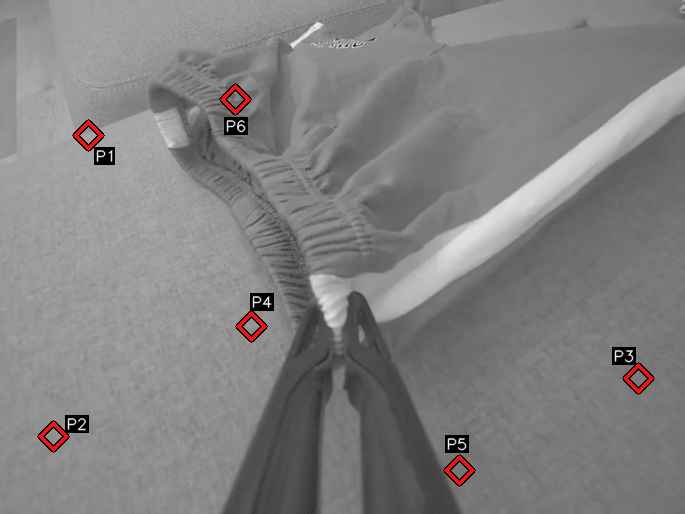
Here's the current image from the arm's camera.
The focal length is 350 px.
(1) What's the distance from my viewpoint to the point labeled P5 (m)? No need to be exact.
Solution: 0.12 m
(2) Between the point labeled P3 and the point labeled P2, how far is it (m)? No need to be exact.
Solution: 0.23 m
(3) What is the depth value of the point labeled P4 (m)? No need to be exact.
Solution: 0.15 m
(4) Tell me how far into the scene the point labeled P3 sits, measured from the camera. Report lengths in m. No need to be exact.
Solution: 0.13 m
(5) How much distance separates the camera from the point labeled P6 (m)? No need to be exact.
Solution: 0.17 m
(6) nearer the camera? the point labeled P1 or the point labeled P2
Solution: the point labeled P2
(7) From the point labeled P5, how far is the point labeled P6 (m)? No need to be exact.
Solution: 0.18 m
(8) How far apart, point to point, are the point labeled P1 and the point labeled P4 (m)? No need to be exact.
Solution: 0.23 m
